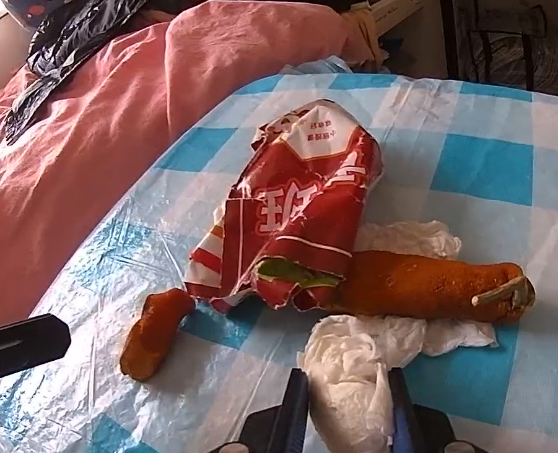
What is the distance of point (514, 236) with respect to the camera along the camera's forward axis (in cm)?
15.3

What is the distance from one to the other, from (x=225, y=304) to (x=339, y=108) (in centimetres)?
12.1

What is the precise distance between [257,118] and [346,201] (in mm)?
187

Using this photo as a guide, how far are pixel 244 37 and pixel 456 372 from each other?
434 mm

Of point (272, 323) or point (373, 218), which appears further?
point (373, 218)

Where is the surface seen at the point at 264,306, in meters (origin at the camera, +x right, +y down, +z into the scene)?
(-0.007, 0.036, 0.173)

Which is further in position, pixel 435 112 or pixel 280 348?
pixel 435 112

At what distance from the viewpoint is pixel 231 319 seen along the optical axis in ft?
0.57

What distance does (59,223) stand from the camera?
0.29 m

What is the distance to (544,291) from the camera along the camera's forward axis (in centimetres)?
12.8

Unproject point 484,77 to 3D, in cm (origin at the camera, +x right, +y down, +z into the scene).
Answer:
(61.0, -49.6, 100.8)

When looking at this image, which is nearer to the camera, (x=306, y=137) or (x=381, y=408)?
(x=381, y=408)

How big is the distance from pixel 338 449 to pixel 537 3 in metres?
1.50

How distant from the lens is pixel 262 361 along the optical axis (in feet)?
0.50

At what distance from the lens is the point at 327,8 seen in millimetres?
494

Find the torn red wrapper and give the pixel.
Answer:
(303, 208)

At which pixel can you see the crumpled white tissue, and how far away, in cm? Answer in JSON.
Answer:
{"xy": [365, 369], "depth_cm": 11.0}

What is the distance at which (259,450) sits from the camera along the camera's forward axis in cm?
7.8

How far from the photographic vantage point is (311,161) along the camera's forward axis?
192 millimetres
